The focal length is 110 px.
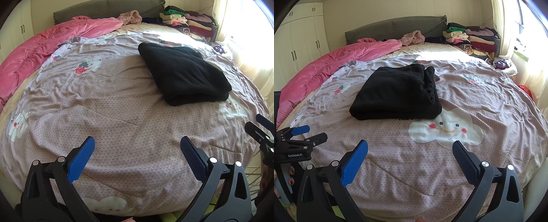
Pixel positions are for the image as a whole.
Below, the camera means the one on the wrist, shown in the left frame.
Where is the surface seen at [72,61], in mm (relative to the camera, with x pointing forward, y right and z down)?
(328, -254, -189)

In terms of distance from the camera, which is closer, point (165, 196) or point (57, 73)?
point (165, 196)

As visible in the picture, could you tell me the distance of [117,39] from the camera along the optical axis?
1.406 ft

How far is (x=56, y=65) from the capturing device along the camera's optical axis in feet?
1.067

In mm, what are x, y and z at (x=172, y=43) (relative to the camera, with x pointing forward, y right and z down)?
(448, 187, -342)

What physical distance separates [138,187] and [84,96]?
7.68 inches

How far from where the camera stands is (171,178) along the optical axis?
0.387 ft

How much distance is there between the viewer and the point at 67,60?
340 mm

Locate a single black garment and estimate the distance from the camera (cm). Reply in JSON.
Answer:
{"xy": [185, 75], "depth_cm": 18.2}

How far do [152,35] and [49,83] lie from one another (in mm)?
602

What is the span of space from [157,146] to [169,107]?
0.076 metres

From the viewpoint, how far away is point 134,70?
0.270 m

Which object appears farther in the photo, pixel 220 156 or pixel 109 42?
pixel 109 42

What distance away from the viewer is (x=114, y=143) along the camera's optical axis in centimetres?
14.7

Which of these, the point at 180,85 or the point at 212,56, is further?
the point at 212,56

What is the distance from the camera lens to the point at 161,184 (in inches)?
4.45

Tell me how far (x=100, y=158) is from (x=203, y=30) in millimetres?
2101

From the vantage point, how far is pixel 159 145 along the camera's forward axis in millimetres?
149
